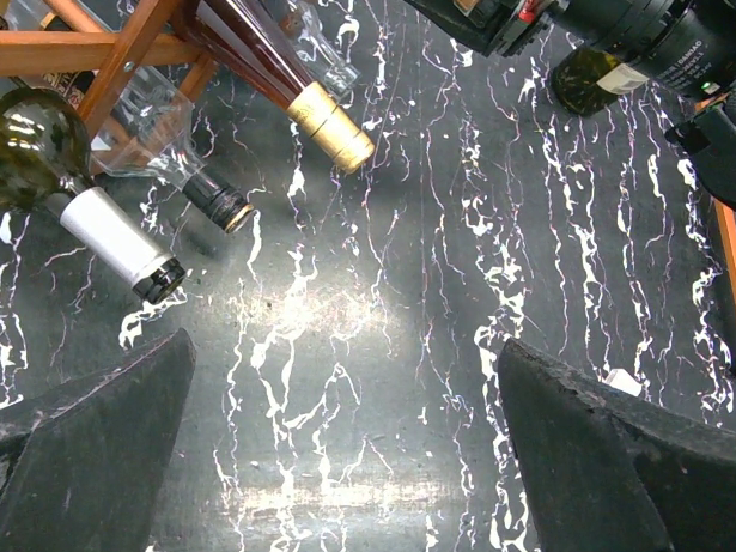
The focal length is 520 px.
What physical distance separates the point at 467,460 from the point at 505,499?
5.3 centimetres

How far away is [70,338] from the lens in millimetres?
400

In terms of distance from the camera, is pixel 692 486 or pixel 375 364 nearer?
pixel 692 486

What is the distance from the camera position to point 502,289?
530 mm

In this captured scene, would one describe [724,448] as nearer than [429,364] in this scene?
Yes

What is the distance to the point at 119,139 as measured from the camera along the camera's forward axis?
348 mm

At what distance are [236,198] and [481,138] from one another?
296mm

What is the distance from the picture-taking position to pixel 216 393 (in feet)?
1.401

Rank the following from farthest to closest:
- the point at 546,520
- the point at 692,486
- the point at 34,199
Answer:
the point at 34,199 > the point at 546,520 > the point at 692,486

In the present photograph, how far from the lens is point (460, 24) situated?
1.023ft

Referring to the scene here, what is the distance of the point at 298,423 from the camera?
0.443 meters

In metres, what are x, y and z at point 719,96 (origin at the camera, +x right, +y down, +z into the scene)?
(0.200, -0.102, 0.299)

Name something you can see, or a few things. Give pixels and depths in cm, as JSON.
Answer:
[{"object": "gold foil cap", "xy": [330, 128], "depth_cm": 35.1}, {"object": "black white-veined marble table", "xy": [390, 225], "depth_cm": 50.4}, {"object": "dark cap", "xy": [212, 201], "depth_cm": 37.0}]

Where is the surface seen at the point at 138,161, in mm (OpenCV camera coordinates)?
(-163, -81, 360)

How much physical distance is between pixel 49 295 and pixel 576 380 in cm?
41.8

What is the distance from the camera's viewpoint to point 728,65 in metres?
0.287

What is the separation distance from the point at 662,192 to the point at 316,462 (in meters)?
0.504

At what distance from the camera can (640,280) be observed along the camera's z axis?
58.6cm
